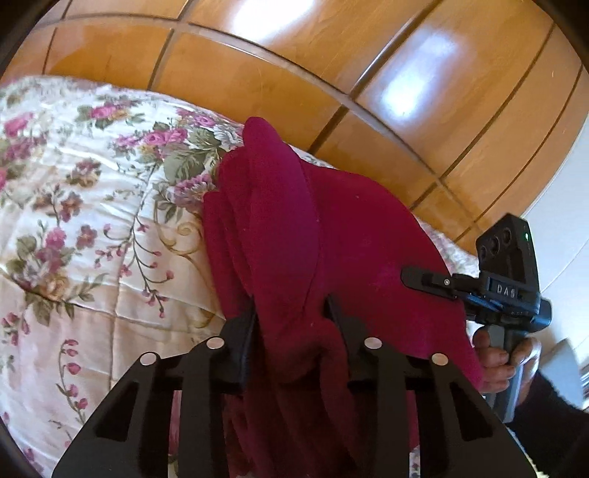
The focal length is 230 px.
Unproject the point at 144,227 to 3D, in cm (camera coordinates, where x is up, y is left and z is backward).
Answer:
(1.3, 10.8, -13.8)

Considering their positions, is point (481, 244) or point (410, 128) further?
point (410, 128)

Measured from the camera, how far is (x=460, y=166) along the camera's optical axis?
54.1 centimetres

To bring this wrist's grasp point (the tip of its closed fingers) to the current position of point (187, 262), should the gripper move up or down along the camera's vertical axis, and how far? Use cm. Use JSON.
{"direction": "up", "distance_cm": 2.3}

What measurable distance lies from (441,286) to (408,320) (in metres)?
0.04

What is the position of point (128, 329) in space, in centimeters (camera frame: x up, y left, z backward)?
(-4.5, 8.8, -9.1)

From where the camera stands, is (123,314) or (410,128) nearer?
(123,314)

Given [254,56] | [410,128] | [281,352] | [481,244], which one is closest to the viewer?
[281,352]

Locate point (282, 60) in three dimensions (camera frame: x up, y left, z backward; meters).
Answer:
(0.350, 0.022, -0.324)

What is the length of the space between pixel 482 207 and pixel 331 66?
0.81m

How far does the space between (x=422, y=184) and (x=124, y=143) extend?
70.6 cm

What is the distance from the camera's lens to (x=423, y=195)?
623 millimetres

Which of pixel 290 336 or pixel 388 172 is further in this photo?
pixel 388 172

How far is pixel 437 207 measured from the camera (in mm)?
671

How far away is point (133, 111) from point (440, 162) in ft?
2.35

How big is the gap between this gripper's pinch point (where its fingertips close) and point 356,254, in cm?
5.3

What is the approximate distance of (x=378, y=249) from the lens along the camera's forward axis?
0.512ft

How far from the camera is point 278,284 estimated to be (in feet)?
0.33

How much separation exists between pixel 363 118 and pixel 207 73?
0.34m

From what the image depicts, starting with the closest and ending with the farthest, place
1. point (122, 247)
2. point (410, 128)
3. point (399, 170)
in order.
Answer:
1. point (122, 247)
2. point (410, 128)
3. point (399, 170)

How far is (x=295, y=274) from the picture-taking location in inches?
4.14

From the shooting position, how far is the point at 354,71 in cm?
34.9

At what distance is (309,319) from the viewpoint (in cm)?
9.2

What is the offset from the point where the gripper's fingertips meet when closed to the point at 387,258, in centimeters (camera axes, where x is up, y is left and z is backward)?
(2.5, -6.7, -2.3)

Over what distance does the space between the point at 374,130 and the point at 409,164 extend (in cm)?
15.6

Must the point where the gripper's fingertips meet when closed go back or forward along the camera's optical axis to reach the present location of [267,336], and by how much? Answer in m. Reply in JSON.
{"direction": "back", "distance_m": 0.041}

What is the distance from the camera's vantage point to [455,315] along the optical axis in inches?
5.44
